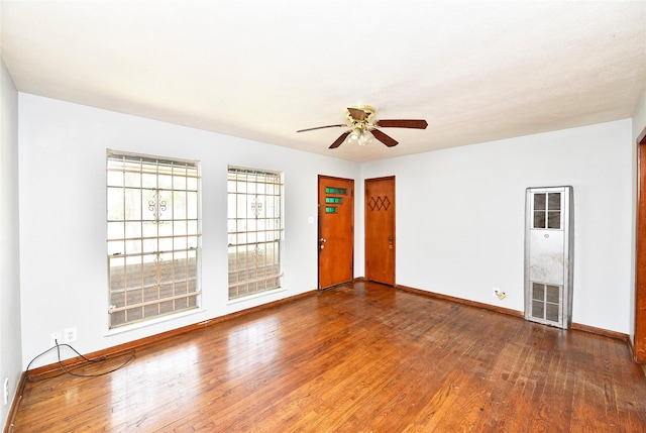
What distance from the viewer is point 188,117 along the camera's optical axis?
9.93ft

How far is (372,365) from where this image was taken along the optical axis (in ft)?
8.61

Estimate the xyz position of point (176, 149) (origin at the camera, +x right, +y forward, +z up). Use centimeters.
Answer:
(-174, 329, 79)

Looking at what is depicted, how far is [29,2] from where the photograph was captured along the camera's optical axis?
53.3 inches

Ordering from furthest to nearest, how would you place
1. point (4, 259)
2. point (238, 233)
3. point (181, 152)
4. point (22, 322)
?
point (238, 233) > point (181, 152) > point (22, 322) > point (4, 259)

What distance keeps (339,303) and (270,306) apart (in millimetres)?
1088

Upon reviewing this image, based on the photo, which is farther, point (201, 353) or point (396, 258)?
point (396, 258)

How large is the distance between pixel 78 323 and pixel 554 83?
472 centimetres

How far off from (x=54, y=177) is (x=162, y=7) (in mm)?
2135

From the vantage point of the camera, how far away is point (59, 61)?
1.89 m

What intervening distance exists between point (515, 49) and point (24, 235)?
13.3ft

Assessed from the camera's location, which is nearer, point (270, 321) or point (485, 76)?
point (485, 76)

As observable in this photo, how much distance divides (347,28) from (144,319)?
3.47 meters

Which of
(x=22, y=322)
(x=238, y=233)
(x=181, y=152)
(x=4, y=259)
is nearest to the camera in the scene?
(x=4, y=259)

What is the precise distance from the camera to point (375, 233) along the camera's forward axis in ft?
18.3

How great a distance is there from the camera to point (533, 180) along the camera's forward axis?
373cm

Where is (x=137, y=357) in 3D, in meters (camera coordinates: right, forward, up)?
(-1.85, 2.77, -1.41)

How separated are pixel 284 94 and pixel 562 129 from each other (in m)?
3.51

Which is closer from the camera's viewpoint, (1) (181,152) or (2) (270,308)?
(1) (181,152)

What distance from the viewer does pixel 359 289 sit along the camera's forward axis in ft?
17.0

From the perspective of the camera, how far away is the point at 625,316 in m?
3.13

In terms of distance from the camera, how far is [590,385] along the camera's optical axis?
2.32 metres

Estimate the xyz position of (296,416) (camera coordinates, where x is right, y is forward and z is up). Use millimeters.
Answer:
(-191, 1983, -1430)
